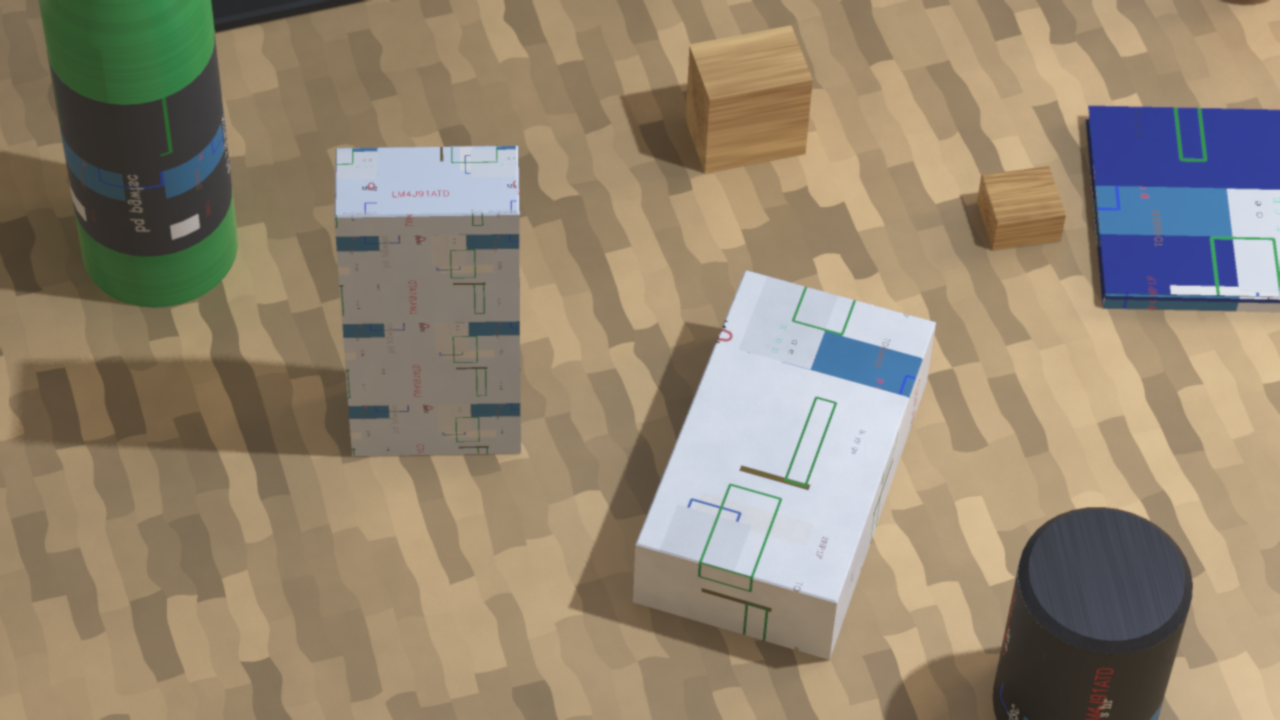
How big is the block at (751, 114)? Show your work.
Actual span ~ 6.6 cm
Edge pixels: (737, 36), (760, 162)
Span in the image = sqrt((760 - 737)**2 + (162 - 36)**2) = 128 px
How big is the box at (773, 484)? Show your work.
Actual span ~ 17.1 cm
Edge pixels: (723, 628), (839, 296)
Span in the image = sqrt((839 - 723)**2 + (628 - 296)**2) = 352 px
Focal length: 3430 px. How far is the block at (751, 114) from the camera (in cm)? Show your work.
Depth = focal length * actual span / span in the image = 3430 * 6.6 / 128 = 176.9 cm
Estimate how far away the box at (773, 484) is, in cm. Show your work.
Depth = focal length * actual span / span in the image = 3430 * 17.1 / 352 = 166.6 cm
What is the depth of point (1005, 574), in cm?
157.8
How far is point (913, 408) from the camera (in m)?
1.61
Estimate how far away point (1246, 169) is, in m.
1.71
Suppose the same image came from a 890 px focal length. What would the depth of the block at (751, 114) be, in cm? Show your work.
Depth = focal length * actual span / span in the image = 890 * 6.6 / 128 = 45.9 cm
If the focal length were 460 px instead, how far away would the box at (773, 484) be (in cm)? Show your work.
Depth = focal length * actual span / span in the image = 460 * 17.1 / 352 = 22.3 cm
